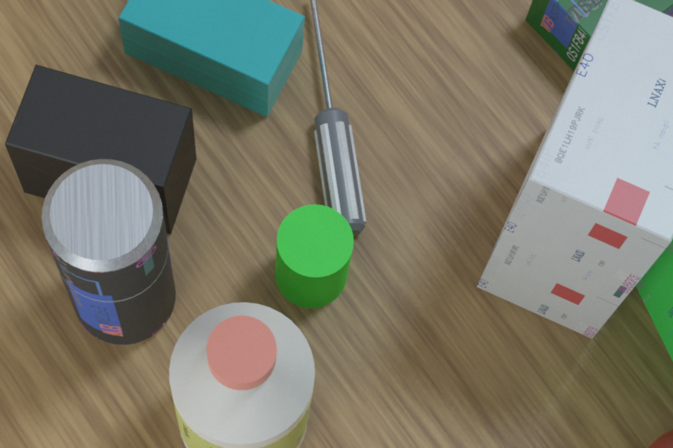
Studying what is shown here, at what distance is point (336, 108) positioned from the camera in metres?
0.822

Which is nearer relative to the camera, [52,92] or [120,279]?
[120,279]

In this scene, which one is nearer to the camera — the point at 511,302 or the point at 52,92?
the point at 52,92

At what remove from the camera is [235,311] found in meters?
0.692

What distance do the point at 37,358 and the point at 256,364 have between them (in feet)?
0.589

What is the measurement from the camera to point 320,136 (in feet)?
2.681

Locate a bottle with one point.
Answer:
[242,379]

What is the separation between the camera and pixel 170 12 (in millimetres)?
805

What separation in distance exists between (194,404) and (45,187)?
17.8 cm

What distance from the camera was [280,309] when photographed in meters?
0.800

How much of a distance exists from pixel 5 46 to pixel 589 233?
13.82 inches

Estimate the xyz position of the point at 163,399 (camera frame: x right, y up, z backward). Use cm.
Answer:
(-8.8, -9.0, -78.1)

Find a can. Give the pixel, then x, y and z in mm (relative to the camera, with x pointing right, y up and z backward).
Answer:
(111, 250), at (-98, -11, -666)

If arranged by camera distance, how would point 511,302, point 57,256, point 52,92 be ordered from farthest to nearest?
point 511,302 > point 52,92 > point 57,256

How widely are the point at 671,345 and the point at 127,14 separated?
0.333 m

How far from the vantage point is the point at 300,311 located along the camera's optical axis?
80.0cm

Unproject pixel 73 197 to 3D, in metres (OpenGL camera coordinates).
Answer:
(-0.116, 0.012, -0.673)

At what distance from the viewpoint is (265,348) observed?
65.3cm

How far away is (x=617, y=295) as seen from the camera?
2.402 feet
